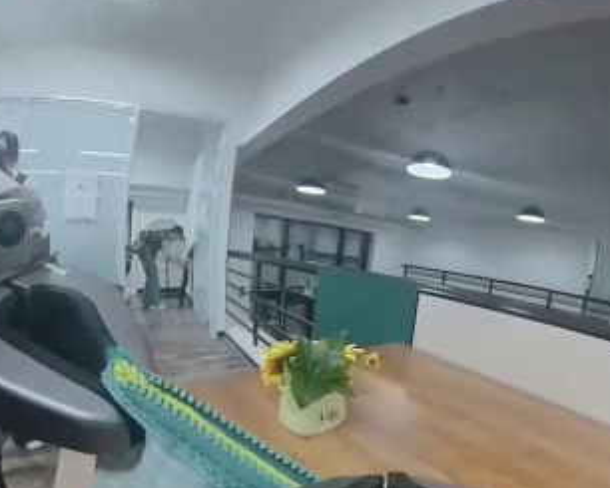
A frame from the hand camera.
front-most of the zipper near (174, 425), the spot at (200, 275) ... The zipper near (174, 425)
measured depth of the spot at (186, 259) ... 4.21m
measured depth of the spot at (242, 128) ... 3.32m
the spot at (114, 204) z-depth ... 3.00m
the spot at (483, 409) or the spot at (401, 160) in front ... The spot at (483, 409)
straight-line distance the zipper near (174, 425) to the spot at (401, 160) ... 4.87m
